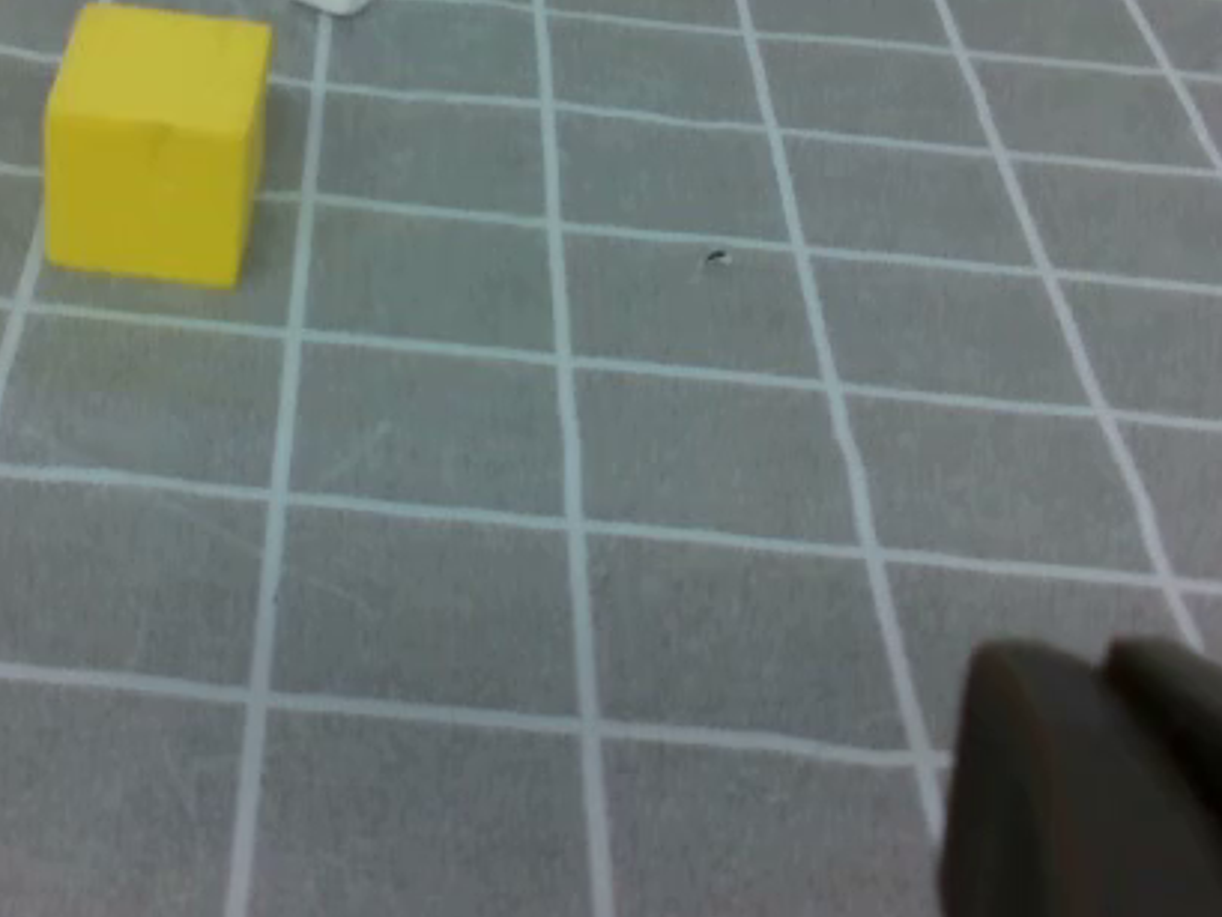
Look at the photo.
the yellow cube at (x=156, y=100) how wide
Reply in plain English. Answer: Maybe 3.8 centimeters.
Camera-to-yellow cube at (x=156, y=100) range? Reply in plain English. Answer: I'd estimate 31.6 centimeters.
